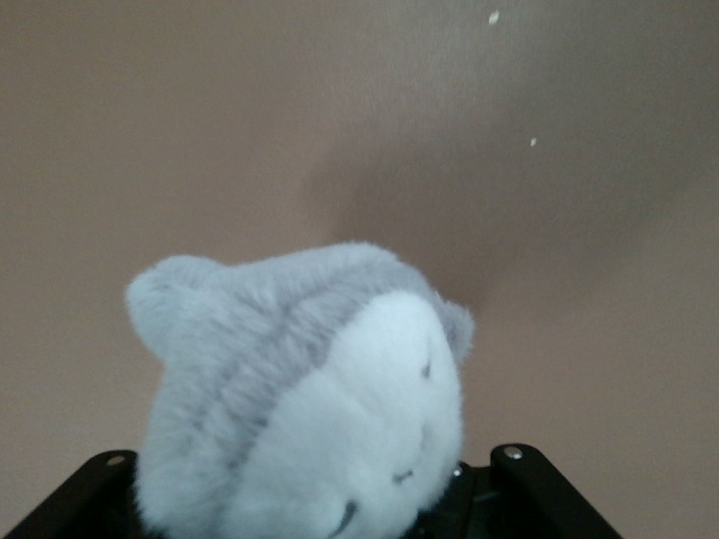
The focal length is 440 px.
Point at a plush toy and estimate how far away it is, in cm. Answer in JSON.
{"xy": [306, 421], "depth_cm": 8.3}
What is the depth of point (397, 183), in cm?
20.7
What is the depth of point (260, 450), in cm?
8.2
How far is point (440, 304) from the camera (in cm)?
13.2
